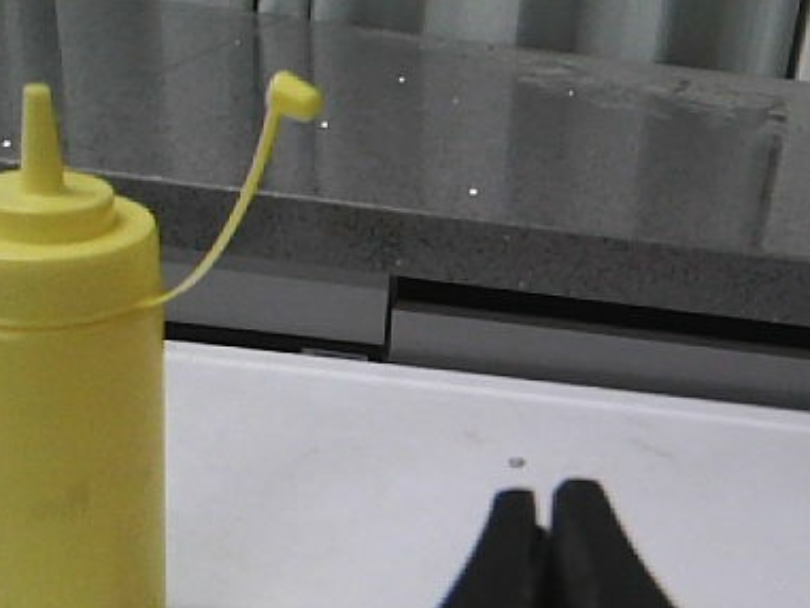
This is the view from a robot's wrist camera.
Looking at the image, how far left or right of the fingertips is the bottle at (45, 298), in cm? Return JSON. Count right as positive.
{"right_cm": -14.1}
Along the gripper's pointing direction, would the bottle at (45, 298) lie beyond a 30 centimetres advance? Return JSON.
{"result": false}
